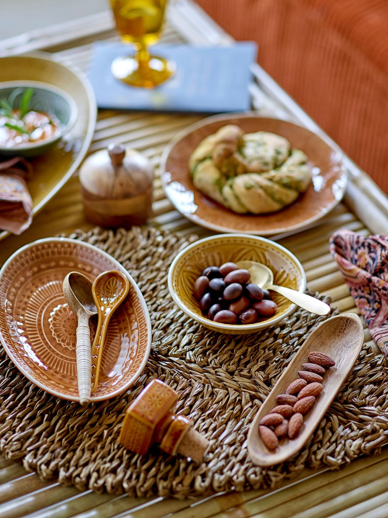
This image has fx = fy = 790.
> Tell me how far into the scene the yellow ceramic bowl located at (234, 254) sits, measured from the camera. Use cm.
78.5 centimetres
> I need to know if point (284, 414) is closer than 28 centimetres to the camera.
no
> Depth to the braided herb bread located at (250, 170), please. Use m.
0.876 metres
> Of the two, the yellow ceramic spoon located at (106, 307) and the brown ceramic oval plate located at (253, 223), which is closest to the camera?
the yellow ceramic spoon
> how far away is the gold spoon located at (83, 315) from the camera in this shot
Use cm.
72.7 centimetres
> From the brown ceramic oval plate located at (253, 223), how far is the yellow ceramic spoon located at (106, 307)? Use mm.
204 millimetres
